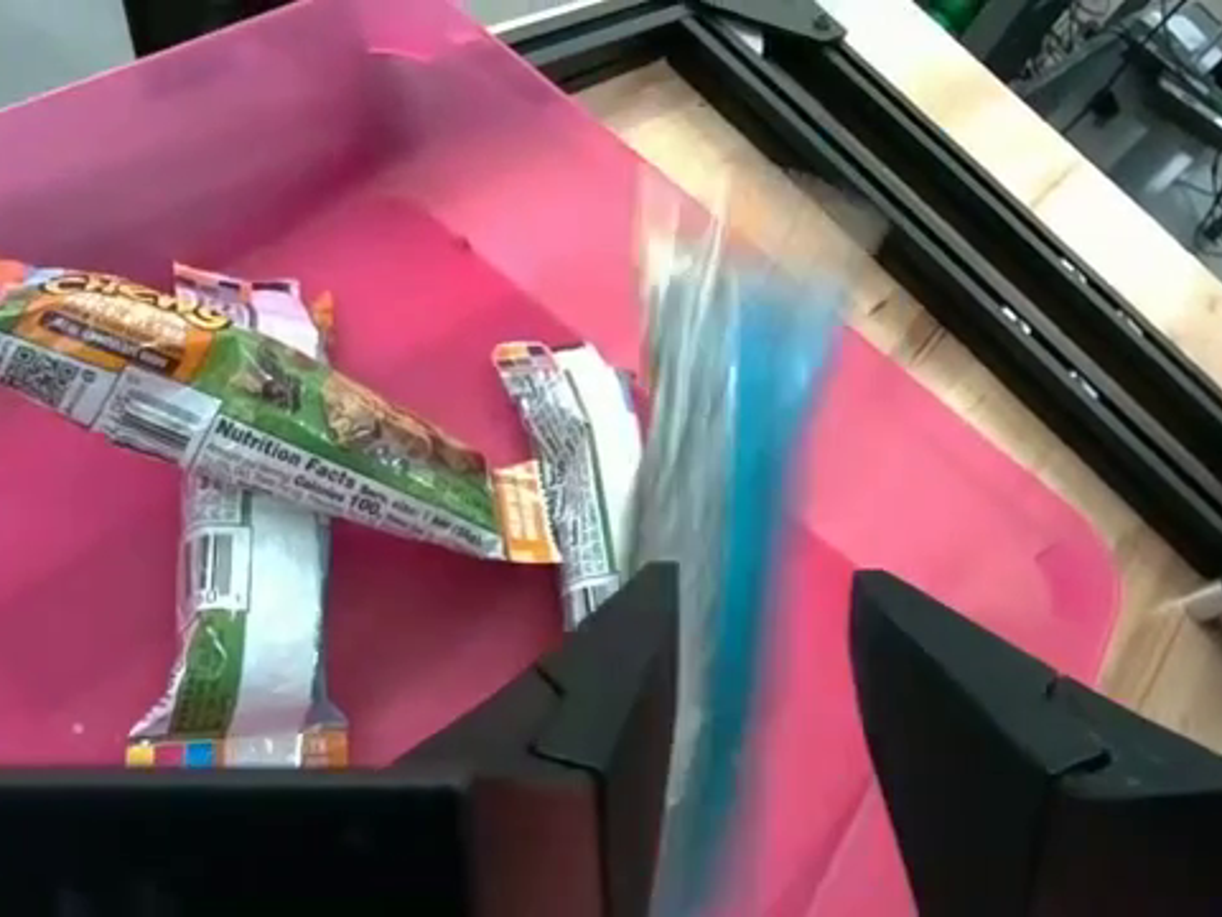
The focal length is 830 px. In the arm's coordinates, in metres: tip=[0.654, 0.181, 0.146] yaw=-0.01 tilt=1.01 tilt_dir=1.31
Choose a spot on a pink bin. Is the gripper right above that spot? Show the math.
Pink bin: pixel (334, 149)
Where the gripper would land: (565, 814)
Gap right in the image ≈ -0.097 m
Gap up in the image ≈ 0.170 m
Image right, in the arm's axes = (cos(yaw), sin(yaw)) = (cos(-0.01), sin(-0.01)) = (1.000, -0.010)
Image up, in the arm's axes = (-sin(yaw), cos(yaw)) = (0.010, 1.000)
Move = gap right × image right + gap up × image up = -0.097 × (1.000, -0.010) + 0.170 × (0.010, 1.000) = (-0.095, 0.171) m
New position = tip + move = (0.654, 0.181) + (-0.095, 0.171) = (0.559, 0.352) m
Distance to move = √((-0.095)² + 0.171²) = 0.196 m
Lined up (within 0.02 m)? 0.196 ≥ 0.02, so no
